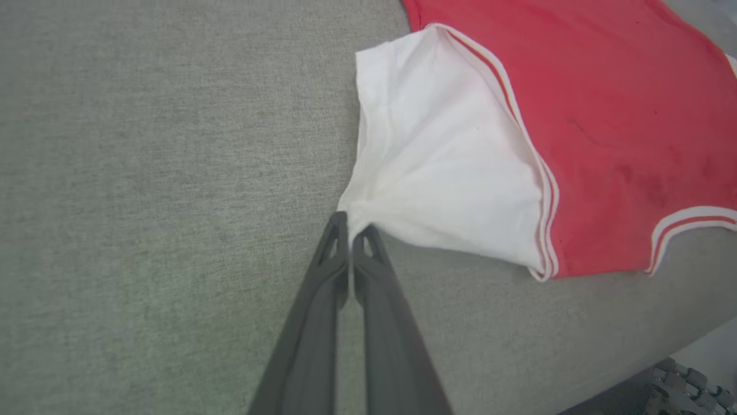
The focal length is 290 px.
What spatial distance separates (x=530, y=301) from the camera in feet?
0.51

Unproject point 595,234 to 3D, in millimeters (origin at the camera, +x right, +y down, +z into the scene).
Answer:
(137, 16, 172)

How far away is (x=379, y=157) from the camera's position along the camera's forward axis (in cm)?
14.0

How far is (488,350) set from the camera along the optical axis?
14.3 centimetres

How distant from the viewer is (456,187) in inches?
5.69

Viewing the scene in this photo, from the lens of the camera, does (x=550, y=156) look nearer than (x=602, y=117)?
Yes

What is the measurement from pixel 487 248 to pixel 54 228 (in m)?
0.20

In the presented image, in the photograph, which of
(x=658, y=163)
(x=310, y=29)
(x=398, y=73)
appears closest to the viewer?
(x=398, y=73)

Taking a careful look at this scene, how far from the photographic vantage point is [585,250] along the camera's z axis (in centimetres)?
16.8

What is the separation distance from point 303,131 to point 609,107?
0.749 ft

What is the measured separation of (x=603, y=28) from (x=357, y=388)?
347 mm

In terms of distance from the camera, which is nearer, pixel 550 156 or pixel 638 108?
pixel 550 156

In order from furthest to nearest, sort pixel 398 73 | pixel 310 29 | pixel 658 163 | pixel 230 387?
pixel 658 163
pixel 310 29
pixel 398 73
pixel 230 387

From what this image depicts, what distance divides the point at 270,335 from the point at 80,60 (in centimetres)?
17.4

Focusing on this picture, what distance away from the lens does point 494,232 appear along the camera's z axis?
14.7 centimetres

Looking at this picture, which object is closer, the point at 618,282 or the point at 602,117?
the point at 618,282

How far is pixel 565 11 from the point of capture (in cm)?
24.0

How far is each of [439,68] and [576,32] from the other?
6.60 inches

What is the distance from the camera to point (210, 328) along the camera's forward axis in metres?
0.12

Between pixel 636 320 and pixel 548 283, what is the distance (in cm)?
6.8

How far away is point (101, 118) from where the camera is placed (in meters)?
0.13

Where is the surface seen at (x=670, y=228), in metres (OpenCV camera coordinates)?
(0.202, 0.014, 0.186)

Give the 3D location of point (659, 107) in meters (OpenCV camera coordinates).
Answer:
(0.242, -0.083, 0.228)
